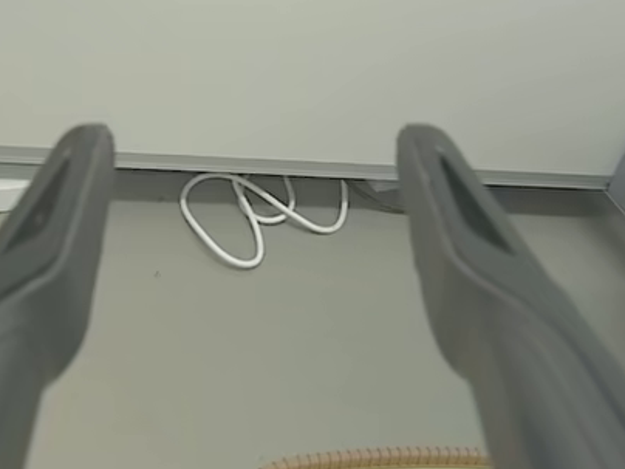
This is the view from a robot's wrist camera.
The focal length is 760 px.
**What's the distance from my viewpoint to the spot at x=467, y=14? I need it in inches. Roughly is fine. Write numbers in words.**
Thirty inches.

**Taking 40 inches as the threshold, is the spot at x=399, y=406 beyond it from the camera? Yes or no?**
No.

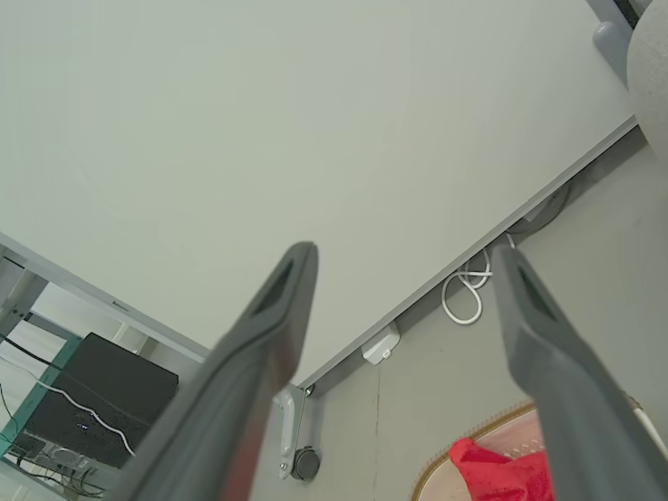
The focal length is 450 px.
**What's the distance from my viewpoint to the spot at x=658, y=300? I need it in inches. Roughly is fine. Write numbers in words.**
Twenty-one inches.

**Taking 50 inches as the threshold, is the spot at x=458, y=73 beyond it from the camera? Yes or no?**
No.

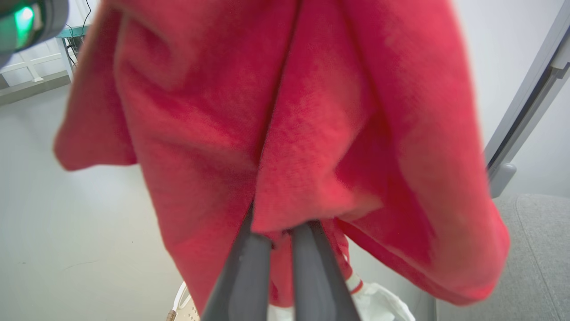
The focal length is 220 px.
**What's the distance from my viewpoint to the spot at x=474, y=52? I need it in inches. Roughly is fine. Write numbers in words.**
Eighteen inches.

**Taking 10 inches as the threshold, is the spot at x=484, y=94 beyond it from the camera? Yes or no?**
Yes.

